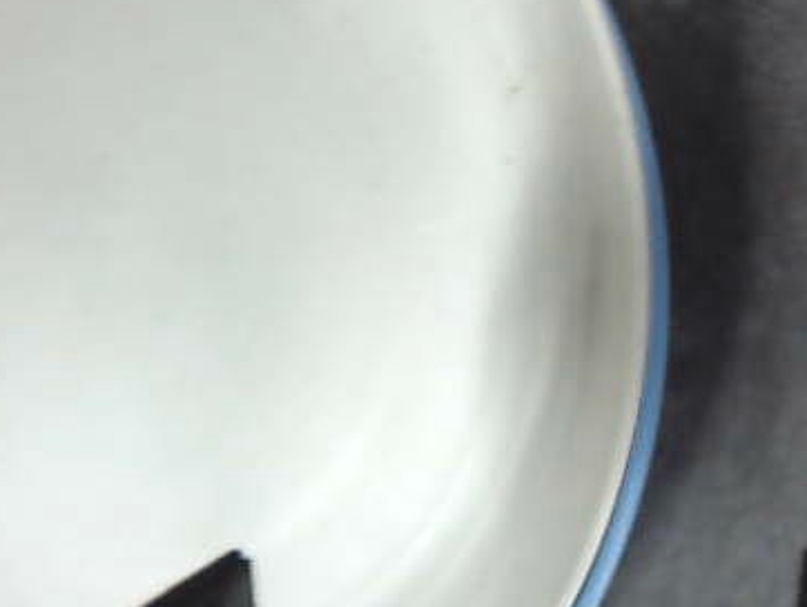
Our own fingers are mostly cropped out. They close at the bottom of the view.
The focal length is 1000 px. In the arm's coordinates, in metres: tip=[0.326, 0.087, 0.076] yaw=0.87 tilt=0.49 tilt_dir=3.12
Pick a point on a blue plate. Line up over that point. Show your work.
Blue plate: pixel (640, 344)
Spot straight below the gripper: (582, 545)
Gap right in the picture ≈ 0.008 m
Gap up in the picture ≈ 0.029 m
Picture right, in the arm's axes = (cos(yaw), sin(yaw)) = (cos(0.87), sin(0.87)) = (0.645, 0.764)
Picture up, in the arm's axes = (-sin(yaw), cos(yaw)) = (-0.764, 0.645)
Move = gap right × picture right + gap up × picture up = 0.008 × (0.645, 0.764) + 0.029 × (-0.764, 0.645) = (-0.017, 0.025) m
Goal = tip + move = (0.326, 0.087) + (-0.017, 0.025) = (0.309, 0.112) m
Distance to move = √((-0.017)² + 0.025²) = 0.030 m
Already lined up (within 0.02 m)? 0.030 ≥ 0.02, so no
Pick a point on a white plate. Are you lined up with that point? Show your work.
White plate: pixel (170, 253)
Spot straight below the gripper: (582, 545)
Gap right in the picture ≈ -0.085 m
Gap up in the picture ≈ 0.045 m
Picture right, in the arm's axes = (cos(yaw), sin(yaw)) = (cos(0.87), sin(0.87)) = (0.645, 0.764)
Picture up, in the arm's axes = (-sin(yaw), cos(yaw)) = (-0.764, 0.645)
Move = gap right × picture right + gap up × picture up = -0.085 × (0.645, 0.764) + 0.045 × (-0.764, 0.645) = (-0.089, -0.036) m
Goal = tip + move = (0.326, 0.087) + (-0.089, -0.036) = (0.237, 0.051) m
Distance to move = √((-0.089)² + (-0.036)²) = 0.096 m
Lined up (within 0.02 m)? 0.096 ≥ 0.02, so no
